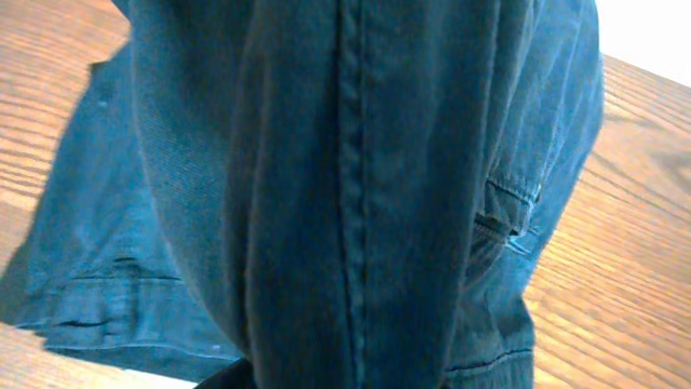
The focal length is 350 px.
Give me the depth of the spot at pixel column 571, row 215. roughly 33.0 centimeters
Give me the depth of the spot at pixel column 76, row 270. roughly 21.1 centimeters
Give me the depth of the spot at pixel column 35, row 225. roughly 22.8 centimeters
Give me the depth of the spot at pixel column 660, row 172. roughly 35.4 centimeters
